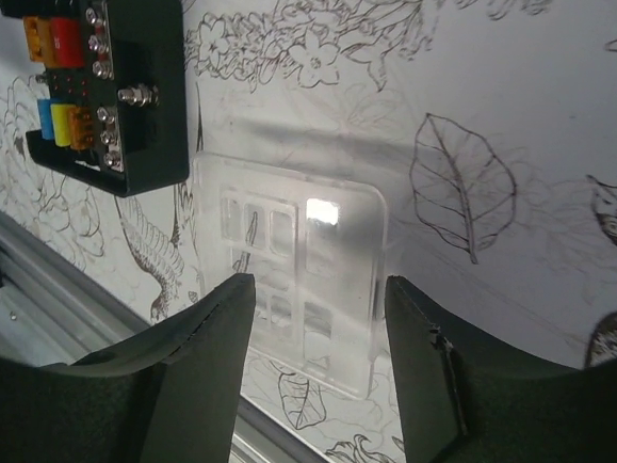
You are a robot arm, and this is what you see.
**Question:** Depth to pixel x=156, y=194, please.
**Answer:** 23 centimetres

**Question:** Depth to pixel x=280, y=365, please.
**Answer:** 21 centimetres

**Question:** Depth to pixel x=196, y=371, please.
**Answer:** 8 centimetres

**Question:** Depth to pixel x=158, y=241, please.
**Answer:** 24 centimetres

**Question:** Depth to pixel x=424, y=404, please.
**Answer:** 9 centimetres

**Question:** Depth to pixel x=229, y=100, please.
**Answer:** 18 centimetres

